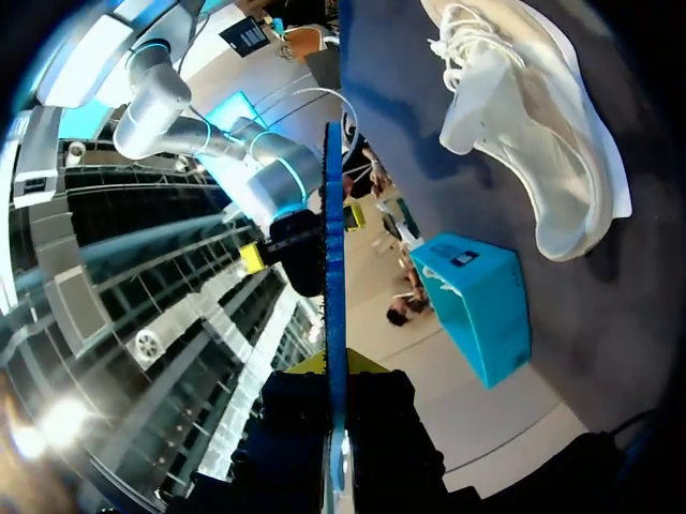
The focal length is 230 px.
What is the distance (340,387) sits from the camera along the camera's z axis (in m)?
0.073

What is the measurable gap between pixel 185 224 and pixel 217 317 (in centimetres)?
240.1

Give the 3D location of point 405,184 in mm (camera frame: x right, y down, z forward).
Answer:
(241, -291, 788)

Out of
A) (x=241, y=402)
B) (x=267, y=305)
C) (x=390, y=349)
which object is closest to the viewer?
(x=390, y=349)

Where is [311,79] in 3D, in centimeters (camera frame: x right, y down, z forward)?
(-26.9, -166.1, 155.1)

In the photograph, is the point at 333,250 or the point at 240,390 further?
the point at 240,390

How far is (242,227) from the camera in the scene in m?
6.578

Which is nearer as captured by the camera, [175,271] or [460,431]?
[460,431]

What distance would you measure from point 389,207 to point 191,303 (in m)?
4.366

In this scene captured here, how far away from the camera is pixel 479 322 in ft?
1.150

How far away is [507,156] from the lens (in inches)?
5.49

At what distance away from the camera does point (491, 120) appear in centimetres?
13.1

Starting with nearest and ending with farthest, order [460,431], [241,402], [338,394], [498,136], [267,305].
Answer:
1. [338,394]
2. [498,136]
3. [460,431]
4. [241,402]
5. [267,305]

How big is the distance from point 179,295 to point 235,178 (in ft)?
12.989

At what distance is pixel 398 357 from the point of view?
2.201 metres

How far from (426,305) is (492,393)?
1.267m

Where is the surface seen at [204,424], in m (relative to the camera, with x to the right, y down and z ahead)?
(-2.905, 3.445, 3.222)

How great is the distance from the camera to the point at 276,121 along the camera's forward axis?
180.8 cm

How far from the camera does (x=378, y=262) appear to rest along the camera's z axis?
8.642ft

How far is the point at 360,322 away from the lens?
8.937ft

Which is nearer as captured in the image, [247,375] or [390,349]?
[390,349]

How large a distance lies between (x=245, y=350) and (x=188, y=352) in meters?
1.417

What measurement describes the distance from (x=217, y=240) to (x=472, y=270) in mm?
6504
